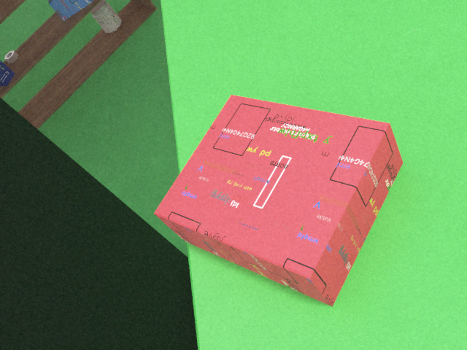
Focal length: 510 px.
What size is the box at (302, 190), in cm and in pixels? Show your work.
Actual span: about 9.8 cm
Endpoints: (201, 140), (372, 224)
Span in the image = sqrt((372 - 201)^2 + (224 - 140)^2) = 191 px
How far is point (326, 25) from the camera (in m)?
0.333
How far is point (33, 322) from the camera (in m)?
0.661
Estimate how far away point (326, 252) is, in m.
0.210
